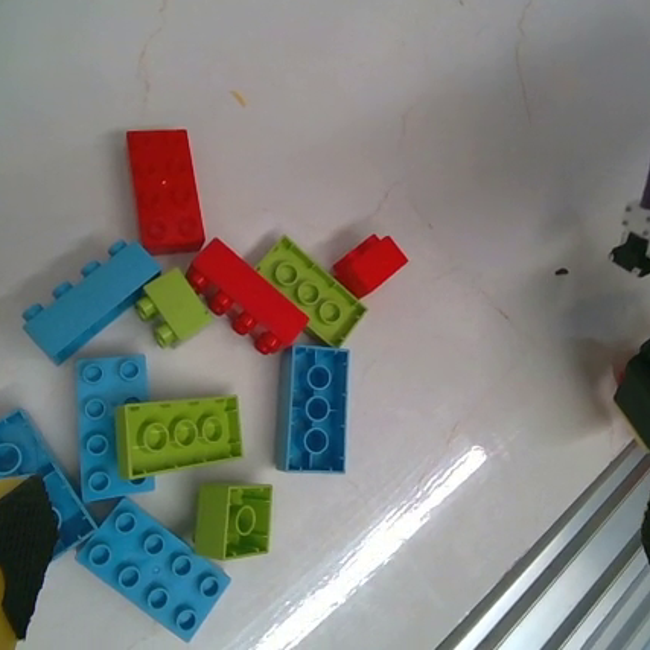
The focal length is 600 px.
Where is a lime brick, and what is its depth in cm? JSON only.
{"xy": [335, 311], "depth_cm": 33.6}
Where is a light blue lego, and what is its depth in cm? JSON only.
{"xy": [108, 382], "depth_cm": 27.8}
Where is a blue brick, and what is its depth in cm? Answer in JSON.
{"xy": [136, 554], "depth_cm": 26.4}
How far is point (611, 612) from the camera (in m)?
0.364
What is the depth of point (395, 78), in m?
0.402
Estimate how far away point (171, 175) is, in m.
0.313
